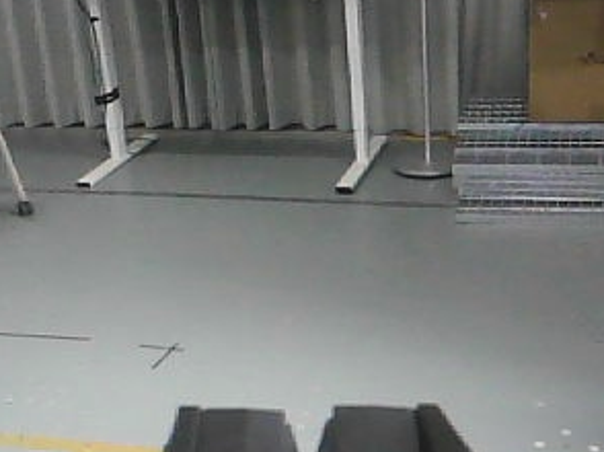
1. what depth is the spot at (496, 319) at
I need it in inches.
The depth is 100 inches.
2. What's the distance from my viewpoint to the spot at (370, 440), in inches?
It's 4 inches away.
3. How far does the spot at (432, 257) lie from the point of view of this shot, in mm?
Maybe 2956 millimeters.
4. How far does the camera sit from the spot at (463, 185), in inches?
The spot at (463, 185) sits about 132 inches away.
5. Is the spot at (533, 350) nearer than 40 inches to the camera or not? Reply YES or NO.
NO
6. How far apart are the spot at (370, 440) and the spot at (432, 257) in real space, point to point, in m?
2.87 meters or so.
